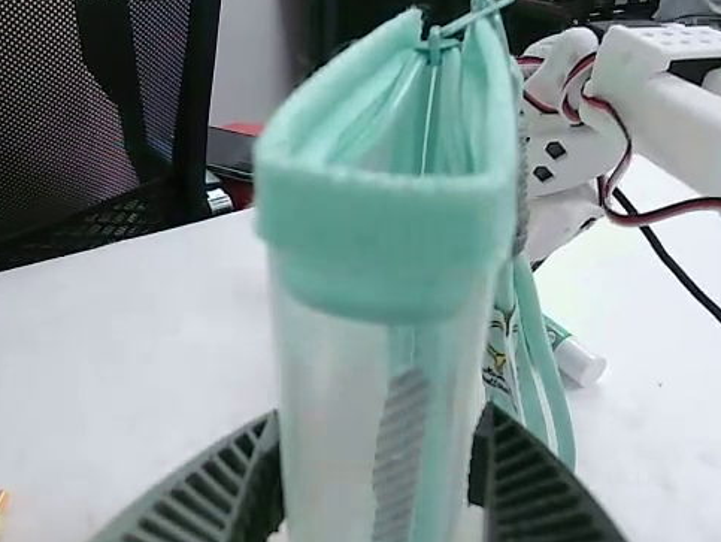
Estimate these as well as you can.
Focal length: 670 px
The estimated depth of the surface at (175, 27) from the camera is 24 in.
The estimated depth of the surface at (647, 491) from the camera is 12 in.
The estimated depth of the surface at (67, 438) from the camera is 13 in.
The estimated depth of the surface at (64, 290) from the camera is 17 in.
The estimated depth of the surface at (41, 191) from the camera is 24 in.
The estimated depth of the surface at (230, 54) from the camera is 93 in.
